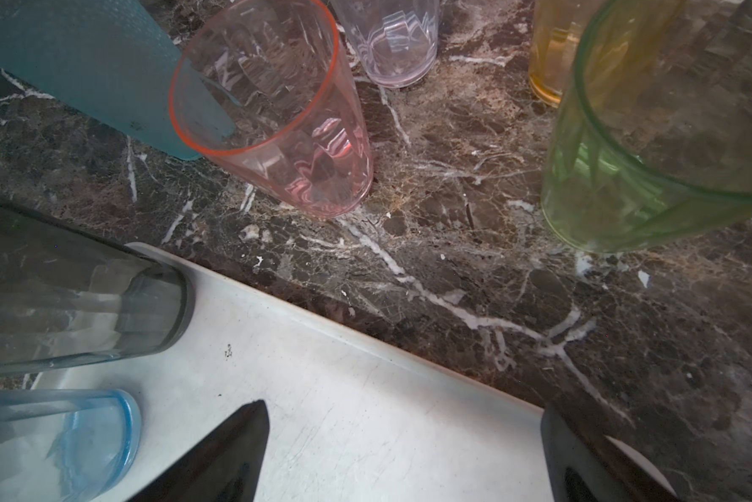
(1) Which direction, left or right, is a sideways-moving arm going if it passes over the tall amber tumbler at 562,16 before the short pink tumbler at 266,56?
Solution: left
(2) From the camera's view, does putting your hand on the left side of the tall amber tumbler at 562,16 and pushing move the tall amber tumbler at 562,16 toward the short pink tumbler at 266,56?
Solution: no
